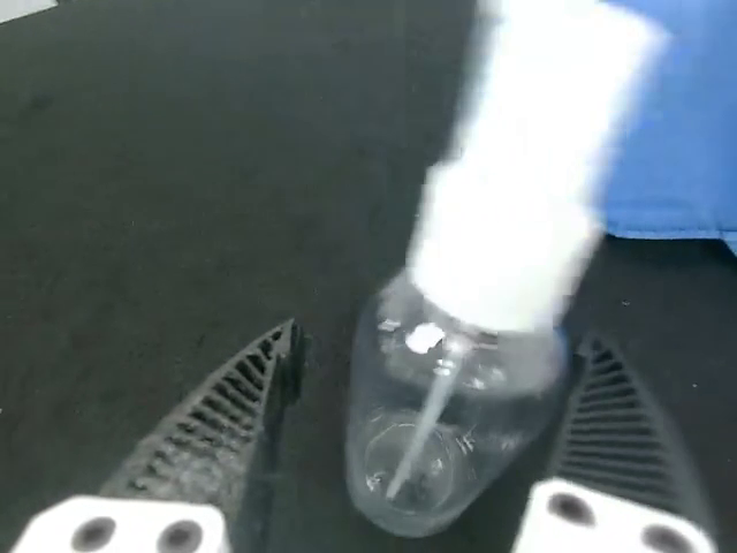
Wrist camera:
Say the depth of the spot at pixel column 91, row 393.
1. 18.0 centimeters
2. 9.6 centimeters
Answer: 1. 18.0 centimeters
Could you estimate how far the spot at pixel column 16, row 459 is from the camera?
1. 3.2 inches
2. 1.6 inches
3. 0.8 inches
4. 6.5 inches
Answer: 4. 6.5 inches
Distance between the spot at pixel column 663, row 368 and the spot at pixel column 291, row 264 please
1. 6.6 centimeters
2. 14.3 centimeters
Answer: 2. 14.3 centimeters
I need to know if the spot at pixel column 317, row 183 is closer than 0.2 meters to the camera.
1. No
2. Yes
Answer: 1. No
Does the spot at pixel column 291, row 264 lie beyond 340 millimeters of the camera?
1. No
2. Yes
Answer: 1. No
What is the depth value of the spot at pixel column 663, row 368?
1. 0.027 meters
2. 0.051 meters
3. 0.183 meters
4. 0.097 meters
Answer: 3. 0.183 meters
